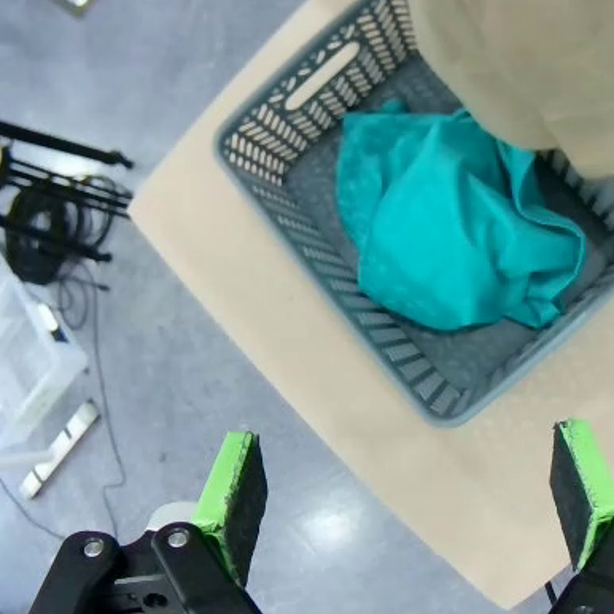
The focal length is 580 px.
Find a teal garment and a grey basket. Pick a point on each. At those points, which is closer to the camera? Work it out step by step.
Teal garment: pixel (457, 237), depth ≈ 43.9 cm
Grey basket: pixel (277, 145), depth ≈ 52.9 cm
Comparison: 43.9 < 52.9
Answer: teal garment
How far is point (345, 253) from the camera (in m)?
0.548
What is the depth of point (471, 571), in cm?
49.1
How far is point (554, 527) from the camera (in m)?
0.480
